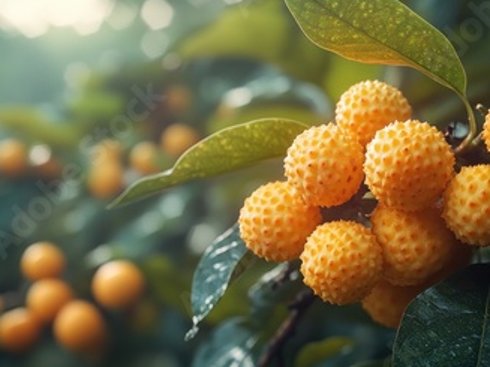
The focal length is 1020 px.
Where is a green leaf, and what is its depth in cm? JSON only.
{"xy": [221, 155], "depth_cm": 27.7}
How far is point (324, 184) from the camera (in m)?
0.25
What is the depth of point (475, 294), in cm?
25.1
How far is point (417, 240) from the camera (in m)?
0.25
